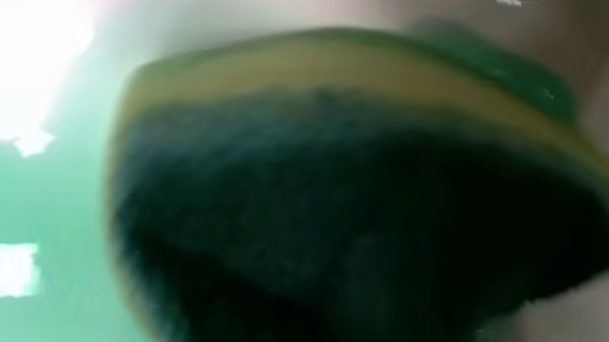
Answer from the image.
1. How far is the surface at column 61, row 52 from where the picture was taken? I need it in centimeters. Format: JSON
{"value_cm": 8.4}
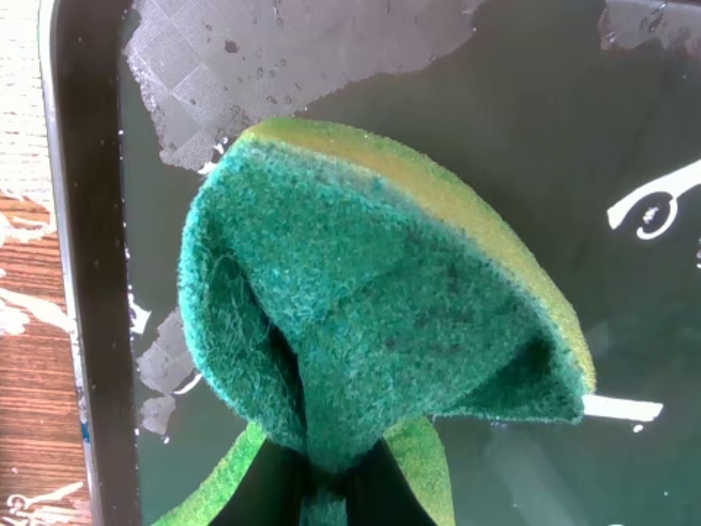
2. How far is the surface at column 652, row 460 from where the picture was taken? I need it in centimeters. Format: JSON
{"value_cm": 19.9}
